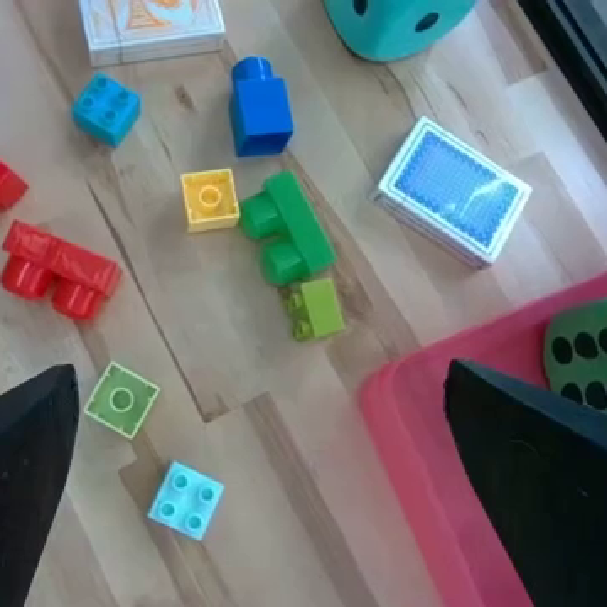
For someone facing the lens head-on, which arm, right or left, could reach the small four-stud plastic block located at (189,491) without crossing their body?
right
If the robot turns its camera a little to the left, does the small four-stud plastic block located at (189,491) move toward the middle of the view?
yes
